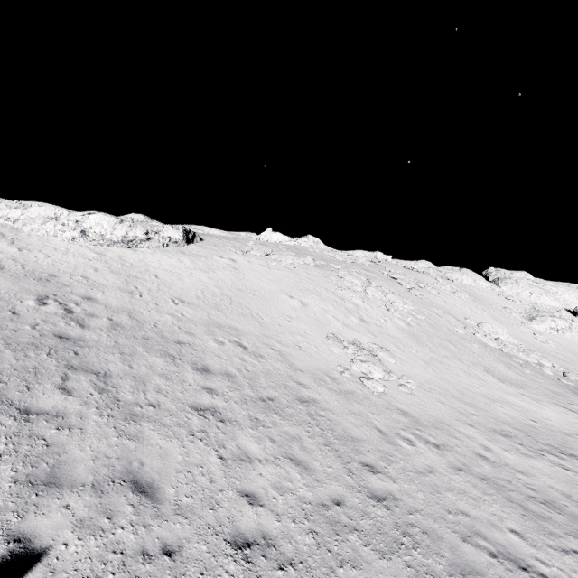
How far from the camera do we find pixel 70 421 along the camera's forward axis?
7.18 meters

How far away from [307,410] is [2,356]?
9.85 m

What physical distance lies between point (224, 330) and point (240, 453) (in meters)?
7.73

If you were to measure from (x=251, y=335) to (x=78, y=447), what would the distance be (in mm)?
9437

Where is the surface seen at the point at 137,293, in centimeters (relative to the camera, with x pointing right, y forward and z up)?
(-848, 1620, -28)

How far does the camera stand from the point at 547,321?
42.2 m

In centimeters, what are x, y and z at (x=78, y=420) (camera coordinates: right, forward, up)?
(-531, 728, -331)

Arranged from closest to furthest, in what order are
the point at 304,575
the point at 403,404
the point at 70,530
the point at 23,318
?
the point at 70,530
the point at 304,575
the point at 23,318
the point at 403,404

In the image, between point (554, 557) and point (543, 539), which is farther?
point (543, 539)

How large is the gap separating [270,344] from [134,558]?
1050 centimetres

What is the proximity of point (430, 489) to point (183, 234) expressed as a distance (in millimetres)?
26606

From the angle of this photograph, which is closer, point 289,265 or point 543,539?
point 543,539

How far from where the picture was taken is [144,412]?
8.32 metres

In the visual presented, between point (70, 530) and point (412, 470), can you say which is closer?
point (70, 530)

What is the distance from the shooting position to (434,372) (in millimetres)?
17859

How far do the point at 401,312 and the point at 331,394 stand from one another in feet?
50.4

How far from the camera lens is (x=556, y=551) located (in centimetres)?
777

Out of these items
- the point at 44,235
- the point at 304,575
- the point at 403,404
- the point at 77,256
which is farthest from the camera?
the point at 44,235

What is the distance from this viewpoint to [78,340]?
10.6 metres

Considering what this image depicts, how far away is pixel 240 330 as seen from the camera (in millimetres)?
15648

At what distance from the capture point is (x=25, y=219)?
22703 mm

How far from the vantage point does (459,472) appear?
10.0 metres

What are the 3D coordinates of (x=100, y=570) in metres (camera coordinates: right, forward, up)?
(-3.03, 4.66, -4.53)
